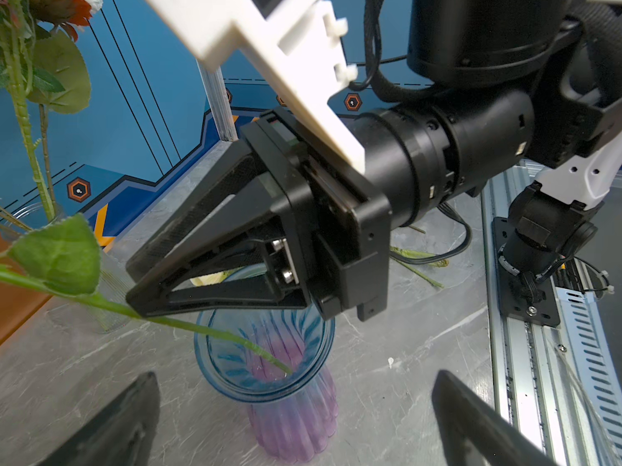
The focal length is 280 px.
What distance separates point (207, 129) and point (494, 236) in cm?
78.6

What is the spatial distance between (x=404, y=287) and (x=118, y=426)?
0.45 meters

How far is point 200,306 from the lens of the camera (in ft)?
0.42

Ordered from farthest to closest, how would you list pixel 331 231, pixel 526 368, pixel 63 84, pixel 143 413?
pixel 526 368 > pixel 63 84 > pixel 331 231 > pixel 143 413

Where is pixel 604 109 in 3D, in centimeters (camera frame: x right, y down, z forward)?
(13.8, -5.5, 13.9)

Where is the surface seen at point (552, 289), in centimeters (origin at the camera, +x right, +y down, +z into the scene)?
(36.3, 7.9, 44.6)

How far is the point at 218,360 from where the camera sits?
0.19m

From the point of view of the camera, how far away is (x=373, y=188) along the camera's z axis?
0.10 meters

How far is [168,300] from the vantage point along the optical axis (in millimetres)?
121

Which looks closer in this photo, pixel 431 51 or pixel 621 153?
pixel 431 51

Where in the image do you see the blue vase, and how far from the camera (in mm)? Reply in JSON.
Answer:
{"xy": [297, 429], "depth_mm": 271}

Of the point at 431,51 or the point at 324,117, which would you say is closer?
the point at 324,117

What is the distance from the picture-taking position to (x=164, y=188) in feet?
2.41

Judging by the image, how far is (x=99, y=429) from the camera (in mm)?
67

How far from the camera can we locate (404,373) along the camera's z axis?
1.255 ft

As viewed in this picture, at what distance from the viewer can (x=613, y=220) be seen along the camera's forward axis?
53.7cm

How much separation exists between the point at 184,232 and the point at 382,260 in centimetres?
9.1

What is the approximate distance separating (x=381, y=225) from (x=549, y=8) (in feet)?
0.30
